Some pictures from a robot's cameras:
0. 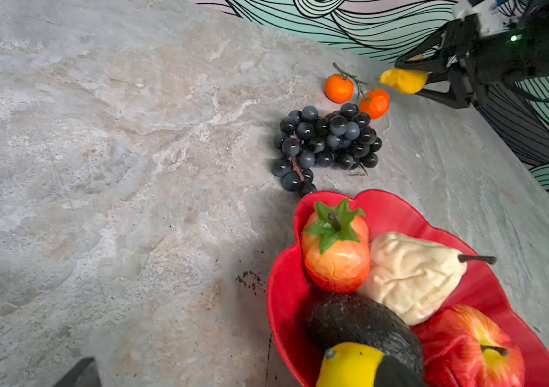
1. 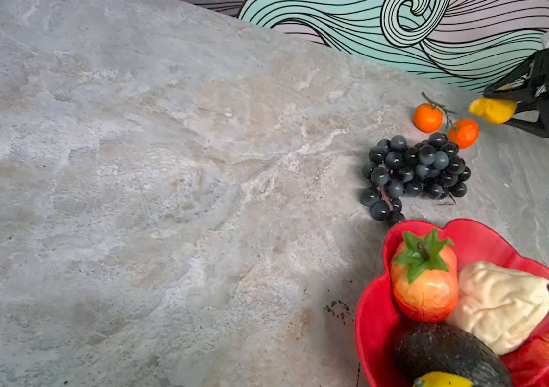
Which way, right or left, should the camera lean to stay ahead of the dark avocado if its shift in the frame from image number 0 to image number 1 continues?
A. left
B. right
B
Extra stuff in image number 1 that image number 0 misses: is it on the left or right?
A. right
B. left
B
